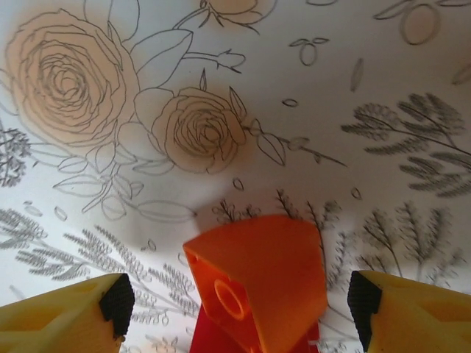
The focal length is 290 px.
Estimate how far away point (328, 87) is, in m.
0.080
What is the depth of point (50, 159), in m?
0.095
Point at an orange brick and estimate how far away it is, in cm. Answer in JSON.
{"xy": [257, 273], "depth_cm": 7.4}
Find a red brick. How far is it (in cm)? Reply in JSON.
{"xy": [221, 340], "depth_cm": 9.3}
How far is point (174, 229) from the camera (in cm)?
10.1
